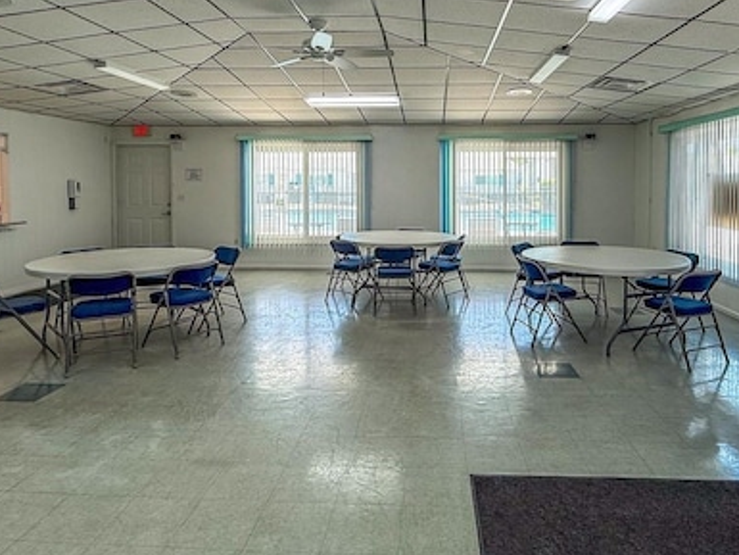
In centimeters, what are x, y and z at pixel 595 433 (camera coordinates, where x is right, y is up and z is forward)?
(135, -91, 339)

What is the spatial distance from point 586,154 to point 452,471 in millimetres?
7614

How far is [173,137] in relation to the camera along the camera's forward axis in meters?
9.56

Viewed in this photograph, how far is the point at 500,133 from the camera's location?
9.14 metres

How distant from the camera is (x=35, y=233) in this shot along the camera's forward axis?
7.96m

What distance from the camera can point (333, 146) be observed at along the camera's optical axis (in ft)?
31.0

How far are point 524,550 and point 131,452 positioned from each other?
2120 millimetres

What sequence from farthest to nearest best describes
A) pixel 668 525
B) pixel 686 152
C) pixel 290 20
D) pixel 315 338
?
pixel 686 152
pixel 315 338
pixel 290 20
pixel 668 525

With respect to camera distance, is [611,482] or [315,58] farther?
[315,58]

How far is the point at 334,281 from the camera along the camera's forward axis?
8502 millimetres

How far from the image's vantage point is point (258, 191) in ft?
31.7

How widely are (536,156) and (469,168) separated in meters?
1.14

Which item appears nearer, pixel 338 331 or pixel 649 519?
pixel 649 519

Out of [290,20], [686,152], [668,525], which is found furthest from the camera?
[686,152]

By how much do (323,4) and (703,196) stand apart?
532 cm

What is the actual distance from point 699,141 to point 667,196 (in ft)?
3.49

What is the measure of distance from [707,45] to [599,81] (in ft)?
5.66

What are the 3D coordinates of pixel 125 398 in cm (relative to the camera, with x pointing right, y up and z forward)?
(-170, -83, 397)

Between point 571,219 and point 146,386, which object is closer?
point 146,386

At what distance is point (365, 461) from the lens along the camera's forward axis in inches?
120

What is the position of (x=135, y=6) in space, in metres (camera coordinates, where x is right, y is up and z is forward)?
(-1.66, 1.93, 3.78)

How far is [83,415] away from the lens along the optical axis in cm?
367

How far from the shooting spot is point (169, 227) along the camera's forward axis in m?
9.92
